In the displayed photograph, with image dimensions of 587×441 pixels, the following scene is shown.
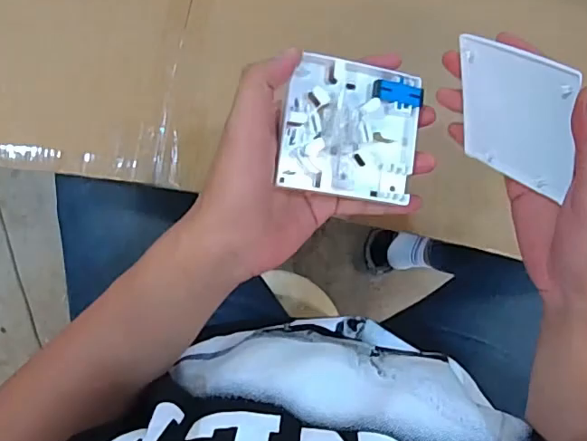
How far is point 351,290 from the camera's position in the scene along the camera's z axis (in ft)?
4.17

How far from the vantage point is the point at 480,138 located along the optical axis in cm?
34.7

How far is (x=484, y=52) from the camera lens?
308 millimetres

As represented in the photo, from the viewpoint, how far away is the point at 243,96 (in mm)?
309

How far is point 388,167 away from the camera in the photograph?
0.36 meters

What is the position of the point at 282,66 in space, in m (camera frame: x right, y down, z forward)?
(-0.006, -0.089, 0.311)

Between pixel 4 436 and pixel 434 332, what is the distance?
42.5 centimetres

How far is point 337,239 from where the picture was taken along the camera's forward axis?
1.24 meters

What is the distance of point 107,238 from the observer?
1.705 ft

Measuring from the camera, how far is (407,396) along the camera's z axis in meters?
0.32

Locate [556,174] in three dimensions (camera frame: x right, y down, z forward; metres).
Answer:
(0.154, -0.033, 0.303)

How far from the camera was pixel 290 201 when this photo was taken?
0.36 m

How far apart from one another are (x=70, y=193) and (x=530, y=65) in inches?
18.74

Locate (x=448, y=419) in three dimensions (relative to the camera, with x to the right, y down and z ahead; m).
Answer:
(0.095, 0.117, 0.310)
